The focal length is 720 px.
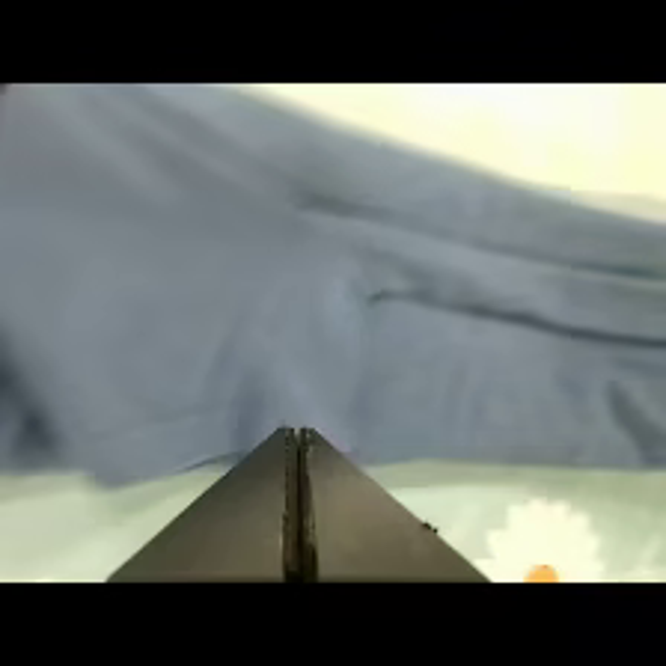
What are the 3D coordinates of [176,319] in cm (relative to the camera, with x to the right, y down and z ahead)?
(-5.9, -1.1, 31.7)

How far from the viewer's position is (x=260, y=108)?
1.117ft

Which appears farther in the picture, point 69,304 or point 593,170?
point 593,170

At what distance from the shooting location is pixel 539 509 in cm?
43.5

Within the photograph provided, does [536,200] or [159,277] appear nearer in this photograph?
[159,277]

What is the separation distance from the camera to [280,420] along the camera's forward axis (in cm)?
34.4

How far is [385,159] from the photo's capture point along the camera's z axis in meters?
0.379

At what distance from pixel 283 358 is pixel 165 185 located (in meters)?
0.097

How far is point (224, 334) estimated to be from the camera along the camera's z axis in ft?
1.081

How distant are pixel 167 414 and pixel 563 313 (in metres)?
0.266

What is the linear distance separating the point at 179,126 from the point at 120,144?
2.9cm

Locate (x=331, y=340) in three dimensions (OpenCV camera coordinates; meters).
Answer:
(0.011, -0.002, 0.360)

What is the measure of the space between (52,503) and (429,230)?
238mm

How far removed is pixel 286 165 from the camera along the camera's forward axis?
348 mm

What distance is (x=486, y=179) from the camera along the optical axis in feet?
1.370

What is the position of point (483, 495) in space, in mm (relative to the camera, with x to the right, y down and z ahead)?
(99, 87, 411)

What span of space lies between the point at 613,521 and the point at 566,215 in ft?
0.669

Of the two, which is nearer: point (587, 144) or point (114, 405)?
point (114, 405)

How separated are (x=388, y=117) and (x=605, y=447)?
258 mm

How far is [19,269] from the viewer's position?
0.929ft

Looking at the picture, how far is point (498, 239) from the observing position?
0.422 metres
